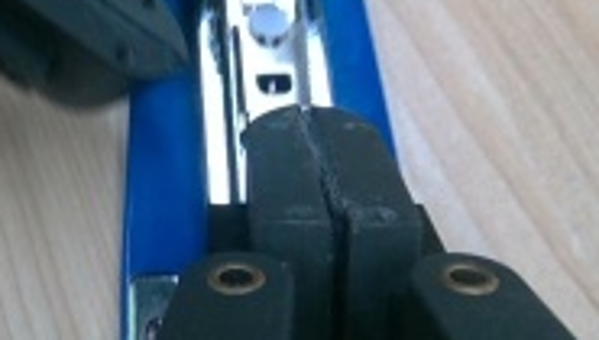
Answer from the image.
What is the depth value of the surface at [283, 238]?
around 7.6 centimeters
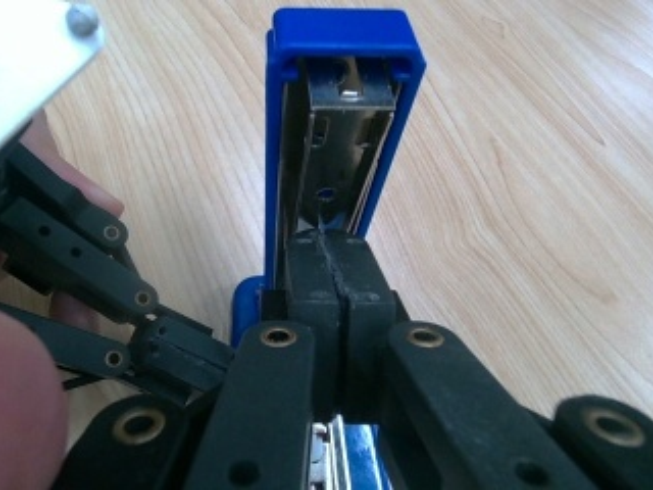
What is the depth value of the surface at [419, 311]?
around 19.4 centimeters
